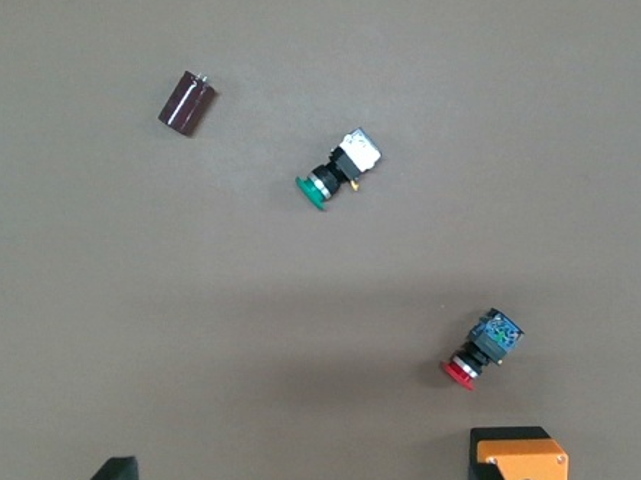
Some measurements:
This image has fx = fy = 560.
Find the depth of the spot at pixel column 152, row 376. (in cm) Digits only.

56.6

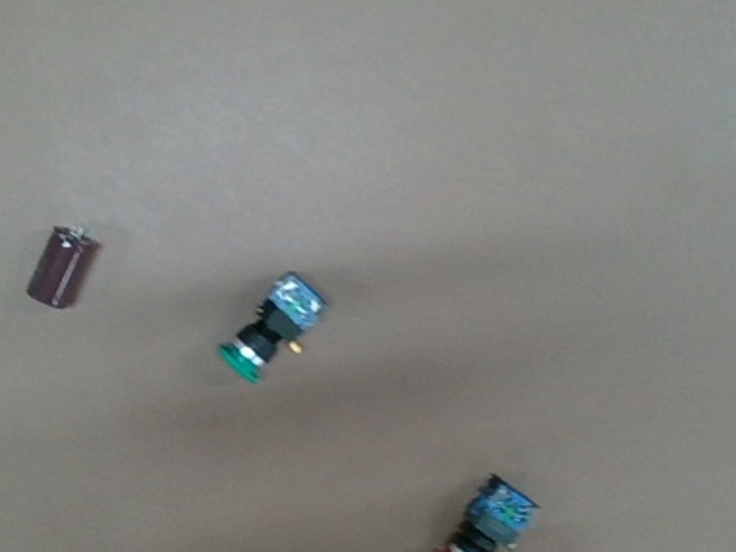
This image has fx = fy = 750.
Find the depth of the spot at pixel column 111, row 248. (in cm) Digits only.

51.4

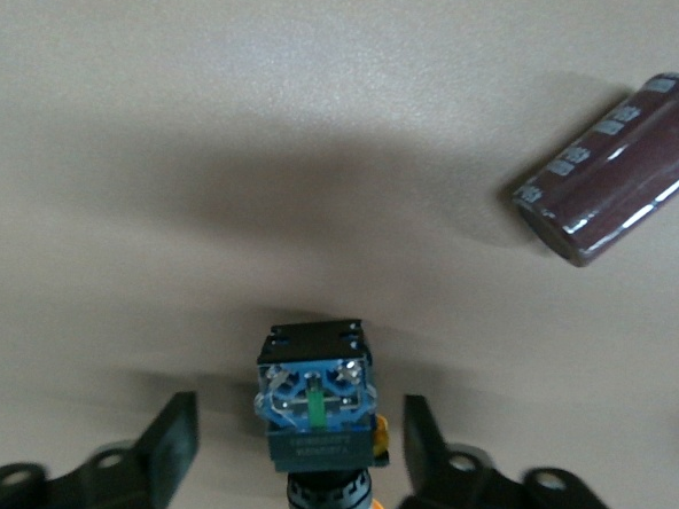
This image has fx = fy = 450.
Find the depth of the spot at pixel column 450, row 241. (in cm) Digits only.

14.8

